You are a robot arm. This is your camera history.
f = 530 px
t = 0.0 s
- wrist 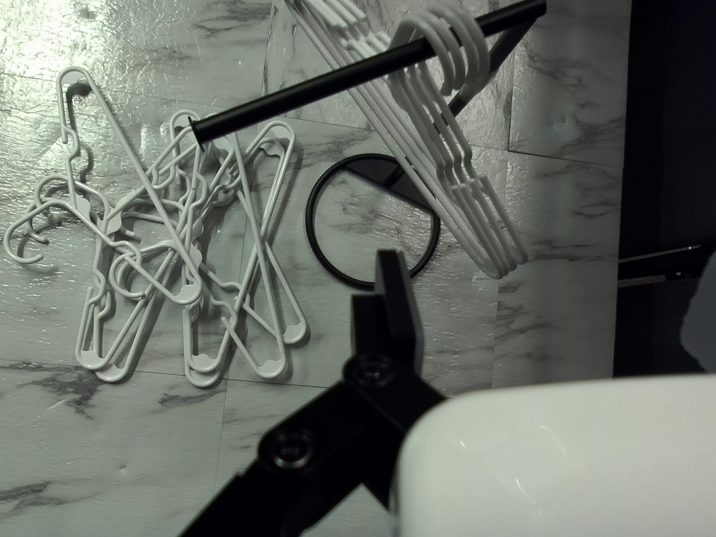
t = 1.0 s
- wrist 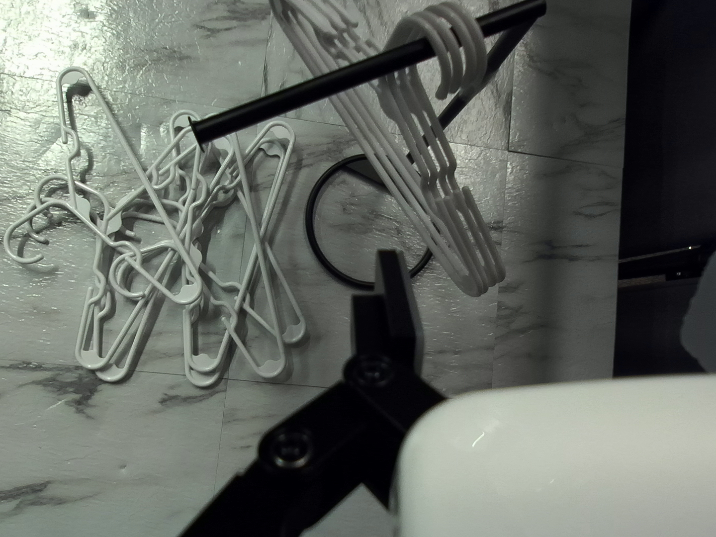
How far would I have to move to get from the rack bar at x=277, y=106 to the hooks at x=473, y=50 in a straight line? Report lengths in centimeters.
Straight line: 10.7 centimeters.
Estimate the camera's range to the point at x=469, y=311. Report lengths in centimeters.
Approximately 64.2 centimeters.
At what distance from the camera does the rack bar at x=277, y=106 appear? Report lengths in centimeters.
26.7 centimeters.
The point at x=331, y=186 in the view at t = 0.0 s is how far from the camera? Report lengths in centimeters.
I'd estimate 62.3 centimeters.
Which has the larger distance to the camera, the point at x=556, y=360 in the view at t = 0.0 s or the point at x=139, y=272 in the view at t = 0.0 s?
My answer is the point at x=556, y=360 in the view at t = 0.0 s.
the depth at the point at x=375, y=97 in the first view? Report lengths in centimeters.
Depth: 30.4 centimeters.
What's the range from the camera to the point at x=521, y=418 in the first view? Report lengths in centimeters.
Depth: 7.4 centimeters.
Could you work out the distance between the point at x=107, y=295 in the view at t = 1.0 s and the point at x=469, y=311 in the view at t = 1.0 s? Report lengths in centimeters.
41.5 centimeters
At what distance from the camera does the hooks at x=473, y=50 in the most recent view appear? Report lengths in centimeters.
Depth: 28.1 centimeters.
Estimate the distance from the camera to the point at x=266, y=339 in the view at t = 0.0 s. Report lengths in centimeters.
It's about 59.1 centimeters away.
